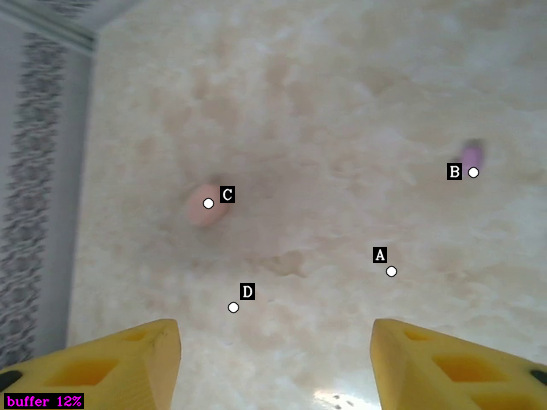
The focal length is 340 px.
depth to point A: 285 mm.
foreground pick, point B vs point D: Point B.
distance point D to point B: 282 mm.
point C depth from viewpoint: 397 mm.
